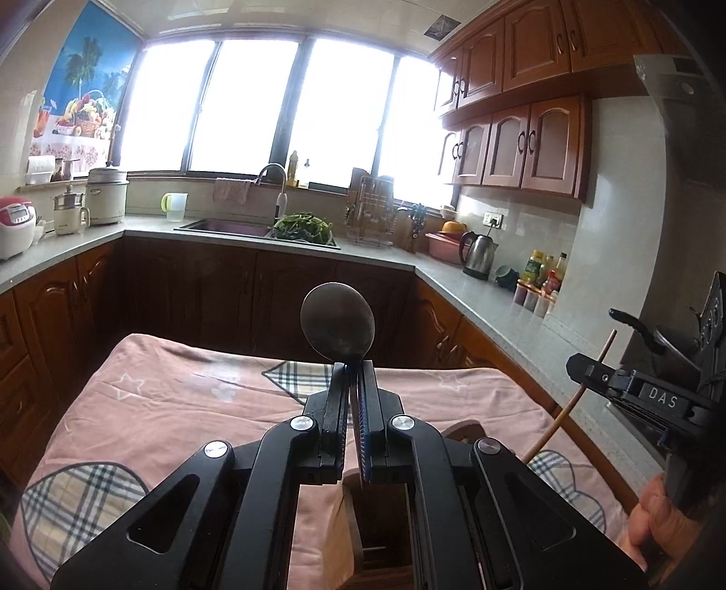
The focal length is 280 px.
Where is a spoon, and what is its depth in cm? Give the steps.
Position in the image: (336, 318)
Opposite edges: (302, 304), (373, 339)
Size in the image = √((373 - 302)² + (339 - 304)²) = 79 px
Real size ≈ 3.6 cm
Distance = focal length × real size / size in the image = 280 × 3.6 / 79 = 12.8 cm
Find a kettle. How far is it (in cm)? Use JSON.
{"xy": [477, 263], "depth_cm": 131.9}
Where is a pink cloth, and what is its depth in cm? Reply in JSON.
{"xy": [159, 398], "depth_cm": 31.0}
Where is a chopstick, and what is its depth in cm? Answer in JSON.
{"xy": [563, 415], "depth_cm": 14.1}
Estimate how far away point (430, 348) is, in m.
1.03
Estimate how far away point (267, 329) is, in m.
1.27
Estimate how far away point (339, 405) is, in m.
0.09
